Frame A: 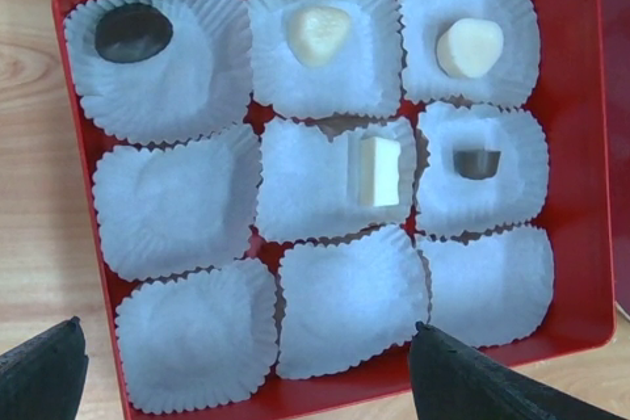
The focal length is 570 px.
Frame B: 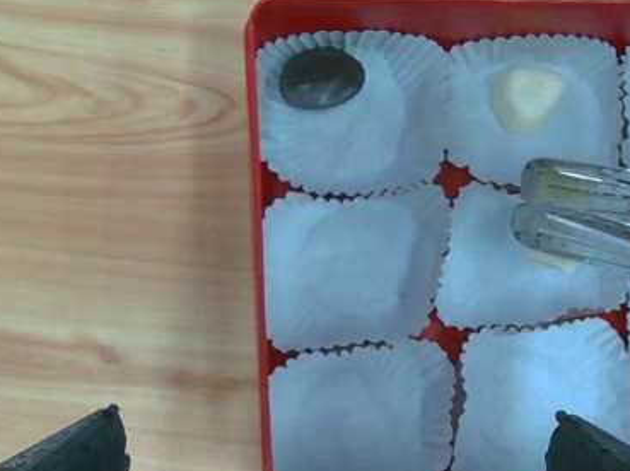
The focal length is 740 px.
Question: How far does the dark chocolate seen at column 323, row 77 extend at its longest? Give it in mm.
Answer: 37 millimetres.

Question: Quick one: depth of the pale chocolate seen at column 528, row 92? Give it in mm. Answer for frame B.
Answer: 324 millimetres.

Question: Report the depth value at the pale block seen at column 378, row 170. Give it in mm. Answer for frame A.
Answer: 292 millimetres.

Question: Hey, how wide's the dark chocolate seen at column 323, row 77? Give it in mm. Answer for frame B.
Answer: 26 millimetres.

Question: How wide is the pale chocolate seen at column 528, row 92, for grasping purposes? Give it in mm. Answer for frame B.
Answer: 31 millimetres.

